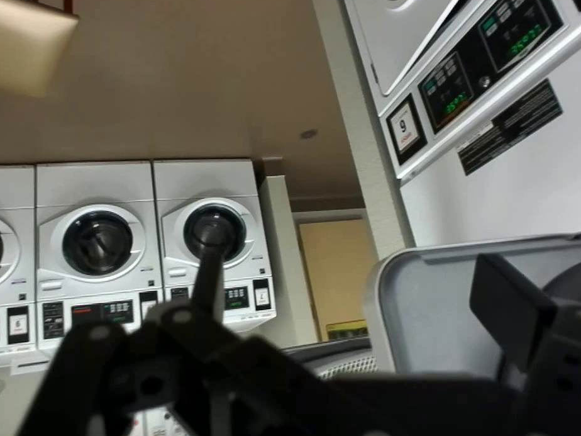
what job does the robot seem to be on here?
Probably loading or unloading a laundry machine
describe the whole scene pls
White stacked laundry machines with round dark glass doors stand on the left, under a brownish ceiling. On the right, a closer white machine has a black control panel with green digits, above a grey open panel or door. Blurry black gripper parts fill the bottom of the frame, and a yellowish doorway or panel shows in the middle background.
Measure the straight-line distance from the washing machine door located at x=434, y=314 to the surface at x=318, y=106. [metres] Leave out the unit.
2.97
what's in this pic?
A tilted view of a laundry room with white front-loading machines along the wall and dark, blurry gripper parts in the foreground.
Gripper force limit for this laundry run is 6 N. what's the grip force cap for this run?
6 N
